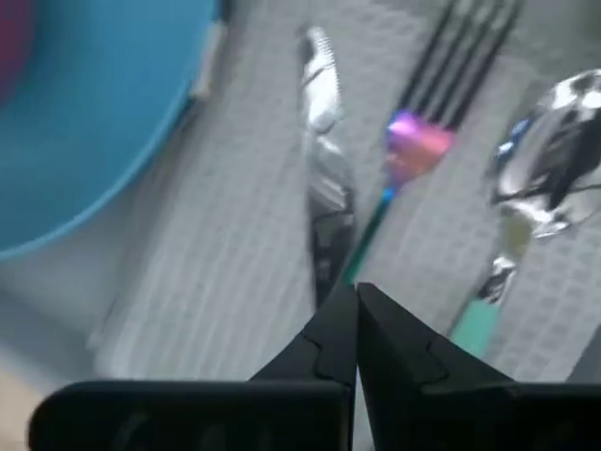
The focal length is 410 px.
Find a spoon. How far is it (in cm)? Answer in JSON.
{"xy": [562, 154], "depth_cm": 14.1}
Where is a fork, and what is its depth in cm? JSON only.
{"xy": [477, 20], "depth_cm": 14.8}
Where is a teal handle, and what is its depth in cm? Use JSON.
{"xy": [473, 330], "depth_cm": 15.2}
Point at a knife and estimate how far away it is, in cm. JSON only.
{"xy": [329, 171], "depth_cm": 15.5}
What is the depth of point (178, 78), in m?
0.155
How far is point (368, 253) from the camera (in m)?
0.156
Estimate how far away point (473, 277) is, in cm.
15.1
